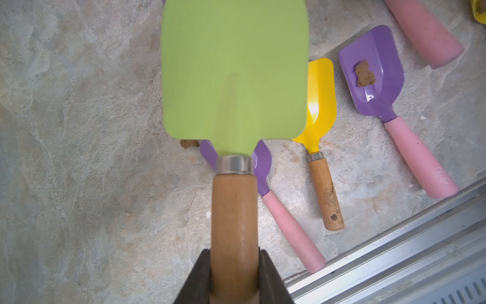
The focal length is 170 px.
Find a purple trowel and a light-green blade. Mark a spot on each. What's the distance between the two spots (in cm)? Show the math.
Purple trowel: at (373, 48), depth: about 20.3 cm
Light-green blade: at (235, 46), depth: about 8.5 cm
Difference in the image plane: about 17.9 cm
Depth difference = 20.3 - 8.5 = 11.8 cm
Distance = sqrt(difference in the image plane^2 + depth difference^2) = sqrt(17.9^2 + 11.8^2) = 21.4 cm
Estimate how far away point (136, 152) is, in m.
0.230
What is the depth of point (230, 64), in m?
0.086
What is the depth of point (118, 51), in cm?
22.4
